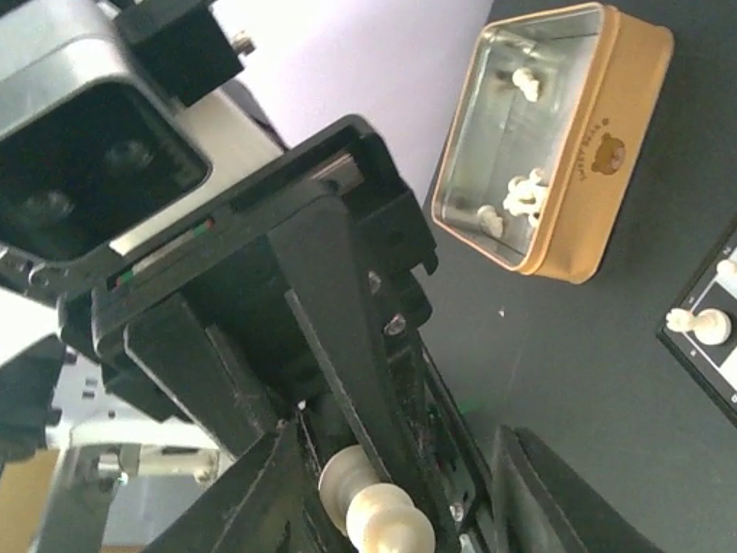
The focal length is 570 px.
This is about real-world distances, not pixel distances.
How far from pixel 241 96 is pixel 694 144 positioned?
265mm

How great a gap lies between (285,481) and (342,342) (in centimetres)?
4.3

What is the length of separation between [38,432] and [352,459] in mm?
383

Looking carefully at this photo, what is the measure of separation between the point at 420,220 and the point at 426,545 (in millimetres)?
97

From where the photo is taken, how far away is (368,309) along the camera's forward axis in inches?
5.04

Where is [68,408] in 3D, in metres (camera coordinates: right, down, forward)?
(-0.222, 0.098, 0.425)

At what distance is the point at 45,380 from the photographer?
428 millimetres

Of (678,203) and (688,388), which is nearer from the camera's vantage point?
(688,388)

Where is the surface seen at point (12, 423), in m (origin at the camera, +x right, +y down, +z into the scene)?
(-0.252, 0.104, 0.406)

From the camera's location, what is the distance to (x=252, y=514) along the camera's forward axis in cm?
6.7

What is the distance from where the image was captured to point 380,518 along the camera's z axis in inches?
3.81

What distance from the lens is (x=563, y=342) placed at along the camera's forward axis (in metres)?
0.411

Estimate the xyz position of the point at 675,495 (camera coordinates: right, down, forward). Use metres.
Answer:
(0.165, 0.118, 0.302)

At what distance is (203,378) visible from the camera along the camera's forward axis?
12.8 centimetres

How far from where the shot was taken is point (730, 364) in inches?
10.55

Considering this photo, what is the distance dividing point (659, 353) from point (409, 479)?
0.880ft

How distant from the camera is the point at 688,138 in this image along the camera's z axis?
12.99 inches

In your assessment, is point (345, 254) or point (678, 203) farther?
point (678, 203)

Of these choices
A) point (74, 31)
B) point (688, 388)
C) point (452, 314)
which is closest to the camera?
point (74, 31)

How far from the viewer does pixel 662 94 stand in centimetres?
35.5

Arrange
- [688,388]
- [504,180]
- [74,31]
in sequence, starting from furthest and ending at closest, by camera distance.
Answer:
[504,180] → [688,388] → [74,31]

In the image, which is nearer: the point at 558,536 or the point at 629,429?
the point at 558,536

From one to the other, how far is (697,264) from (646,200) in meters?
0.061
